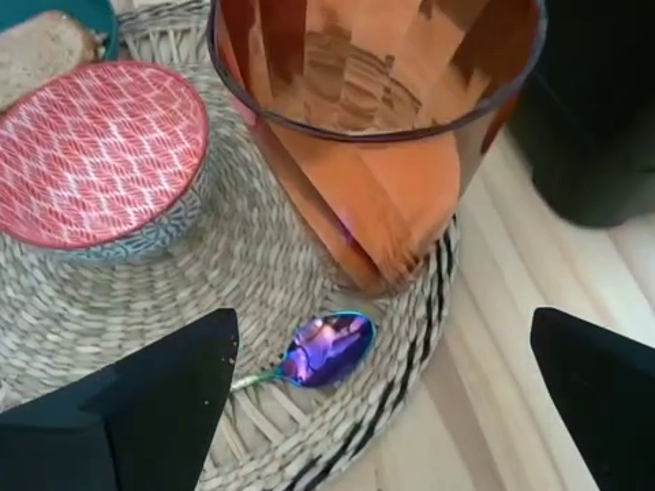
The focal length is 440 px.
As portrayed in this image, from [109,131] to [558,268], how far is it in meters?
0.27

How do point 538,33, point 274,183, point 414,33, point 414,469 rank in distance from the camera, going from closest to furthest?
1. point 538,33
2. point 414,33
3. point 414,469
4. point 274,183

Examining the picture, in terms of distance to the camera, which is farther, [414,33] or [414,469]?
[414,469]

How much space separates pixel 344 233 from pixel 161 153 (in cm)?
13.6

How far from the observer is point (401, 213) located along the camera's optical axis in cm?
14.4

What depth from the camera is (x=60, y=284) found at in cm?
26.9

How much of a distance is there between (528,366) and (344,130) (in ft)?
0.52

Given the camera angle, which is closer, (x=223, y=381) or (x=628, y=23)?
(x=223, y=381)

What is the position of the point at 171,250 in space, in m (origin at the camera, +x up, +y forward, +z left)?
(-0.003, 0.271, 0.094)

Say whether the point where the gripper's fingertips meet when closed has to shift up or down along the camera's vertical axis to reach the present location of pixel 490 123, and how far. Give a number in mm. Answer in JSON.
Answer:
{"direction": "up", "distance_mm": 52}

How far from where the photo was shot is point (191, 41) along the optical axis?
351mm

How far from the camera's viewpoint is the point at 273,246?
0.882 ft

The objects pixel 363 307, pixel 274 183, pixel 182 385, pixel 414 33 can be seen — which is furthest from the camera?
pixel 274 183

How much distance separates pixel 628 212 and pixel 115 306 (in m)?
0.29

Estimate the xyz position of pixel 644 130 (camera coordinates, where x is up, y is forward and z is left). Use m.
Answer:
(0.051, 0.186, -0.140)

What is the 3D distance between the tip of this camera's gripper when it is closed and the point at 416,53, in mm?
113

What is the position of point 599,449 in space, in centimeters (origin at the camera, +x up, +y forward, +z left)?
(-3.8, 7.9, -5.1)

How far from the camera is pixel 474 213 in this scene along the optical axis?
27.7cm

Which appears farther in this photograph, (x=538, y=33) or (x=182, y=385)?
(x=538, y=33)

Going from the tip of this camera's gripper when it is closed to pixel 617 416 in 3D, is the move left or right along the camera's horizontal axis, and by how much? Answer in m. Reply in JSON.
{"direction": "right", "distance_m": 0.035}

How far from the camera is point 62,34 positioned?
33.5 cm

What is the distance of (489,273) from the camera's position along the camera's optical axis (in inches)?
10.15

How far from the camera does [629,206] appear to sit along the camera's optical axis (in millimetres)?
230

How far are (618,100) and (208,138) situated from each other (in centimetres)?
19.4

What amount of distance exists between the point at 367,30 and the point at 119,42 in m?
0.27

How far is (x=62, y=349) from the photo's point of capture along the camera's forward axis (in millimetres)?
251

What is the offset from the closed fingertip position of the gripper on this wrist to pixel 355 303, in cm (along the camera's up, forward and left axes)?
(-1.3, 14.2, 0.0)
